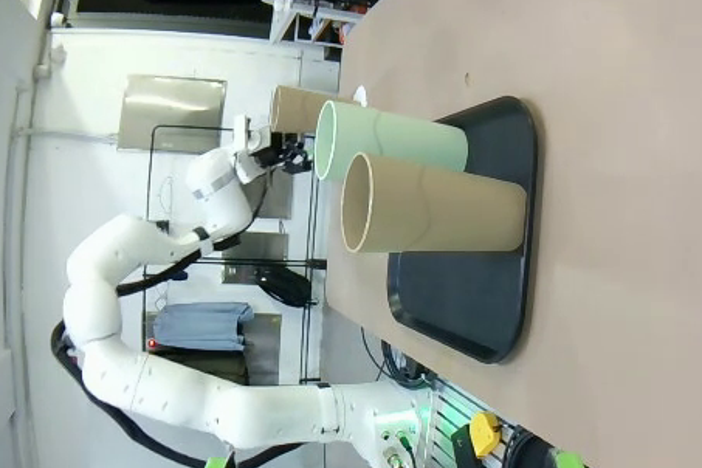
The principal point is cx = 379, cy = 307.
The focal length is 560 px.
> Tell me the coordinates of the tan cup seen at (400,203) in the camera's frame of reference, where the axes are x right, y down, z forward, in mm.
(14, -83, 439)
